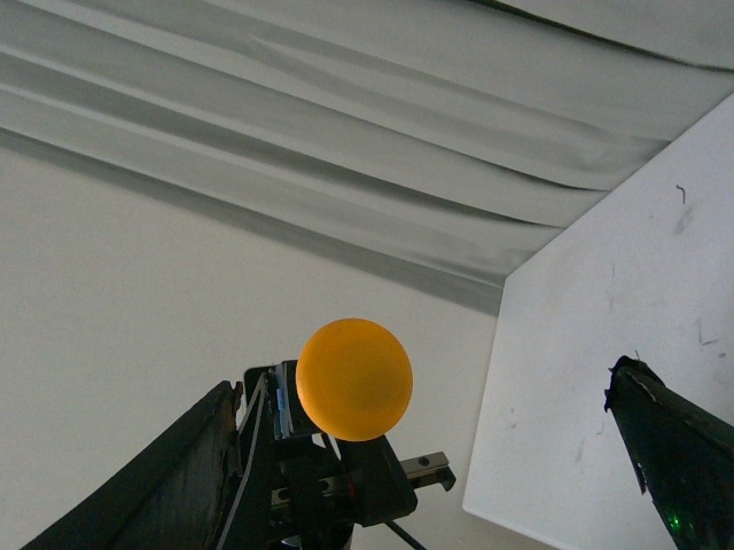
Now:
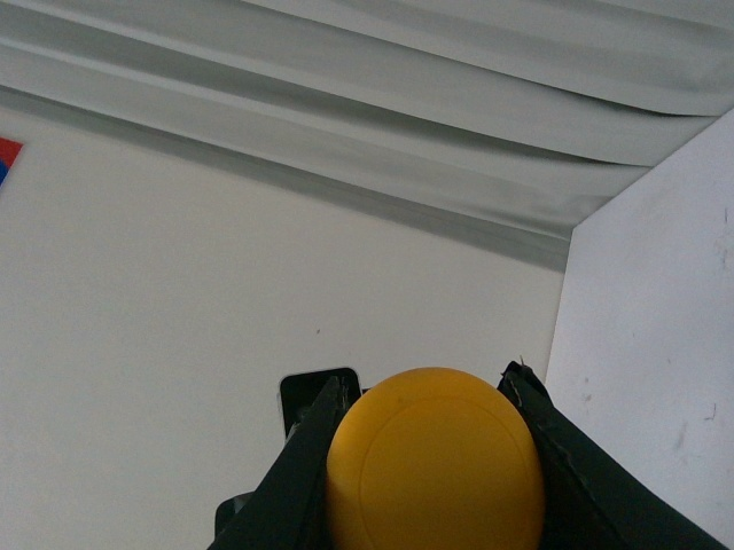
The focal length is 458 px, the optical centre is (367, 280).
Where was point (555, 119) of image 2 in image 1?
[485, 185]
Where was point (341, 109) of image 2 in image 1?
[306, 164]
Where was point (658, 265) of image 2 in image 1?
[568, 309]
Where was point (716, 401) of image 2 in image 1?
[604, 419]
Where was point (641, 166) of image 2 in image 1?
[556, 227]
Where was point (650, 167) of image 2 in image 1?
[564, 228]
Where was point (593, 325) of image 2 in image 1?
[519, 362]
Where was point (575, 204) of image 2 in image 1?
[506, 256]
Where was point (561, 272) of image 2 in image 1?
[495, 316]
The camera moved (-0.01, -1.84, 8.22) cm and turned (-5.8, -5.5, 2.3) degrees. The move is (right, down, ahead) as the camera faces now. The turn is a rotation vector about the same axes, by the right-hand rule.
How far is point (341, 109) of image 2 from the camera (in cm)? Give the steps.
In image 1: (306, 164)
Lens distortion: small
With the camera's turn undone = (306, 164) rotated by (5.8, 5.5, -2.3) degrees = (343, 116)
Shift in y = 116 - 109 = 7 px, too small to triangulate
Depth by eye ≈ 63.9 cm
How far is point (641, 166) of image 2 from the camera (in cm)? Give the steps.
In image 1: (556, 227)
Lens distortion: small
With the camera's turn undone = (556, 227) rotated by (5.8, 5.5, -2.3) degrees = (610, 167)
Shift in x = 610 - 641 = -31 px
Pixels from centre = 610 - 367 = 243 px
Depth = (focal length * move right - pixels from centre * move ahead) / shift = (458 * (-0.01) - 243 * 8.22) / (-31) = (-4.58 - 1997.46) / (-31) = -2002.04 / (-31) = 64.6 cm
